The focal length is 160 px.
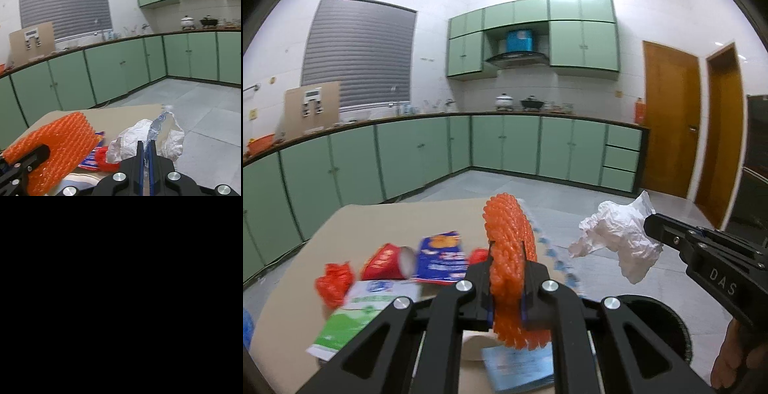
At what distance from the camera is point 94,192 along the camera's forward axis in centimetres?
6.7

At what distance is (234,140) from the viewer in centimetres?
92.6

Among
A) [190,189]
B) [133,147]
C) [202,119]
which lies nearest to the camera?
[190,189]

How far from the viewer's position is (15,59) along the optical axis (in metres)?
1.56

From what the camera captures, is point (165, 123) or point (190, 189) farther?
point (165, 123)

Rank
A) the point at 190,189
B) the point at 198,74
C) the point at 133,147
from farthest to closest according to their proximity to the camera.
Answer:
the point at 198,74, the point at 133,147, the point at 190,189

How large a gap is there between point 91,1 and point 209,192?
2755mm

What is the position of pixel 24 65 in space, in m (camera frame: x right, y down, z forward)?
(-1.028, -0.341, 1.464)

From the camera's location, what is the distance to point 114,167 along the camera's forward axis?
29.2cm

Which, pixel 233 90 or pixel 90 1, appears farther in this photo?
pixel 90 1

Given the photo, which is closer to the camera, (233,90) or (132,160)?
(132,160)

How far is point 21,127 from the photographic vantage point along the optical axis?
1.53m

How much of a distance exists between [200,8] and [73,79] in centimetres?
234.8

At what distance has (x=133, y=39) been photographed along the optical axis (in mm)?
2174

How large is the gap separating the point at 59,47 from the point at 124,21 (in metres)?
1.32

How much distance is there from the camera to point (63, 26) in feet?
6.86

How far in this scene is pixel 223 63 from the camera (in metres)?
1.79

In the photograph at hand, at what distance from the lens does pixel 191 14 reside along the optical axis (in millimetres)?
2414

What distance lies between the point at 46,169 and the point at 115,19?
2799mm

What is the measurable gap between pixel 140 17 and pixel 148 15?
23.1 centimetres

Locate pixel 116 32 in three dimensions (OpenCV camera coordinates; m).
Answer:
(-0.095, -1.128, 2.616)

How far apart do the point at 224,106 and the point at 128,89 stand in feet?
4.25

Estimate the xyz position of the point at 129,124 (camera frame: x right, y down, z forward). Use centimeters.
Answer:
(2.6, 7.9, 47.0)
